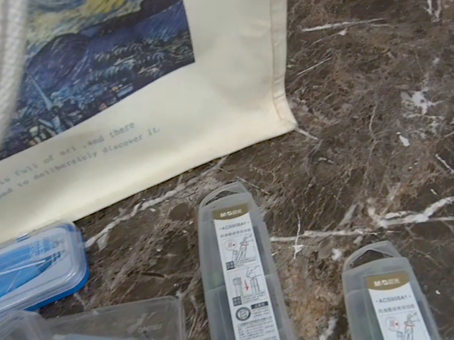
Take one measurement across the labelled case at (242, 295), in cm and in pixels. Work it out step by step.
Physical size ≈ 4.6 cm
Edge pixels: (206, 305), (280, 286)
Size in the image = sqrt((280 - 206)^2 + (305 - 286)^2) = 76 px
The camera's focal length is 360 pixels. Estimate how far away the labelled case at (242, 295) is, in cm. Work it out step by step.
Distance from the camera = focal length * physical size / size in the image = 360 * 4.6 / 76 = 21.8 cm
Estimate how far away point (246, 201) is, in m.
0.249
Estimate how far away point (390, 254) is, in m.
0.237
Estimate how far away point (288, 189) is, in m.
0.273
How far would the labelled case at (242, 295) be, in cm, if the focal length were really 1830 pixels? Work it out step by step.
Distance from the camera = focal length * physical size / size in the image = 1830 * 4.6 / 76 = 110.8 cm
